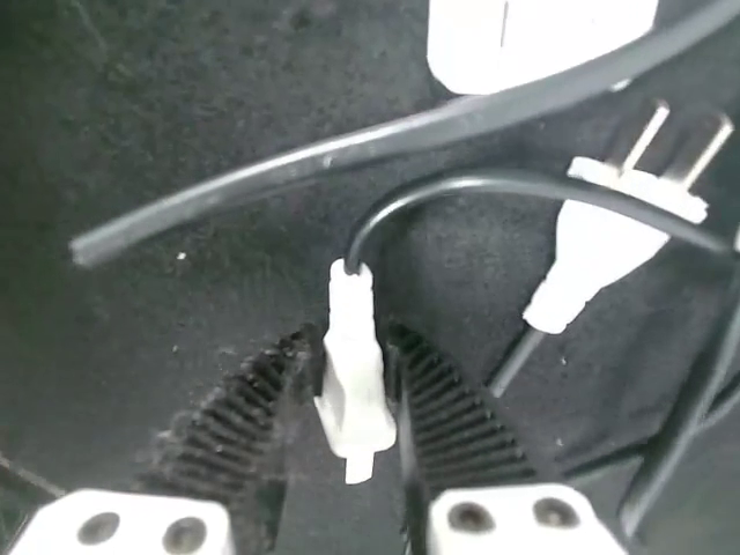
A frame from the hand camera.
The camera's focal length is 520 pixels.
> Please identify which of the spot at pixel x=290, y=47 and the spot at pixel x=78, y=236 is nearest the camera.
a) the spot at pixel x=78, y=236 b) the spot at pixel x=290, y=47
b)
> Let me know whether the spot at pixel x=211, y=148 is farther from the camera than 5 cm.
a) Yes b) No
a)
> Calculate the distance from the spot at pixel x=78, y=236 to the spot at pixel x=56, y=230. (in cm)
0.5 cm
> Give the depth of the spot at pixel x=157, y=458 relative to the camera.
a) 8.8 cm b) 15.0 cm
a)
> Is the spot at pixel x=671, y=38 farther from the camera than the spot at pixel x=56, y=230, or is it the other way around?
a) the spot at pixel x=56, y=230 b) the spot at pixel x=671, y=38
a)
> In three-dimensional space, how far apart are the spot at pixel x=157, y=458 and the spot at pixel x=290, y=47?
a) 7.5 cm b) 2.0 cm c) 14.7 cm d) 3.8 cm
a)
